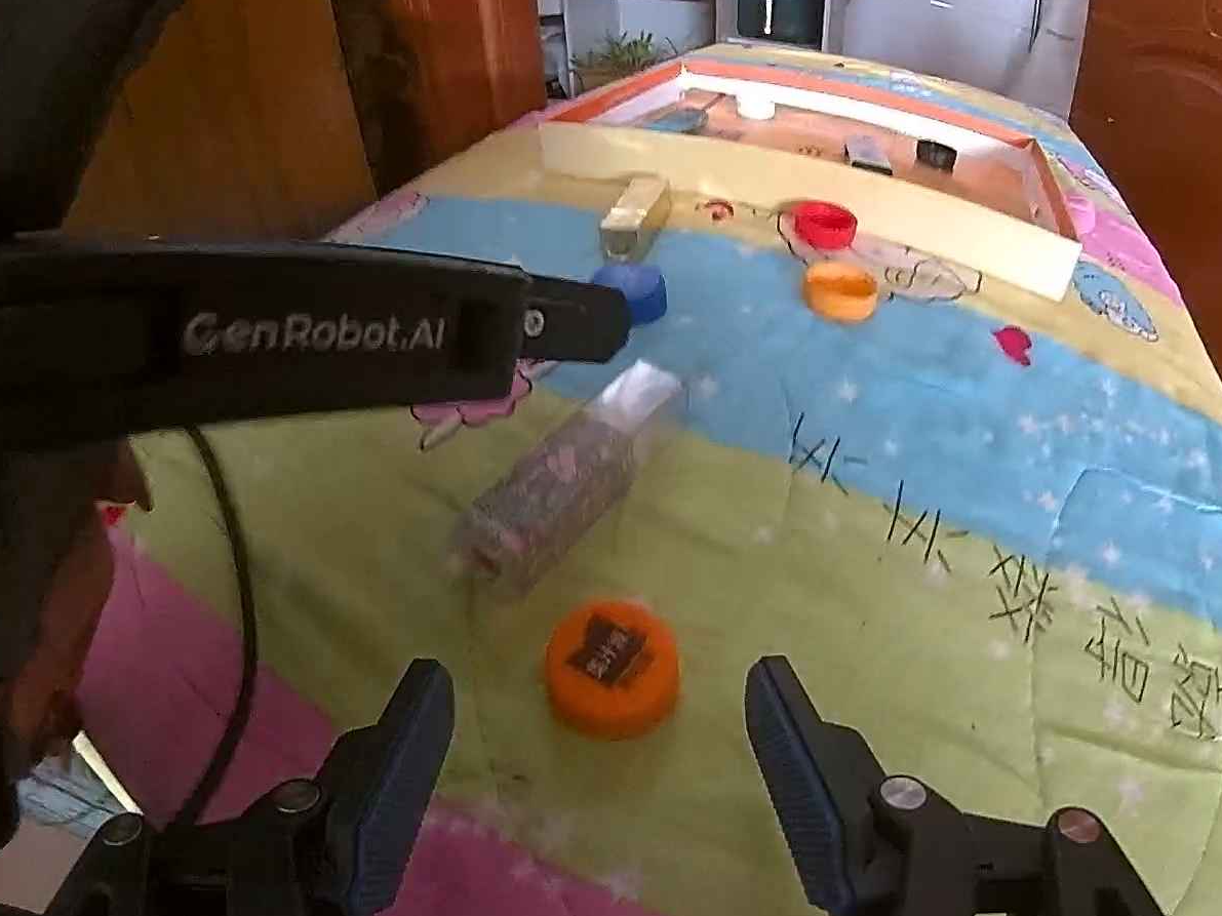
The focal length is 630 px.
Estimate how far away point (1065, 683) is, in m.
0.130
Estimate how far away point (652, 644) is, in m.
0.136
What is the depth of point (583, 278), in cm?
25.5
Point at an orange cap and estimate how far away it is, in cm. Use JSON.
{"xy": [613, 659], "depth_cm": 13.5}
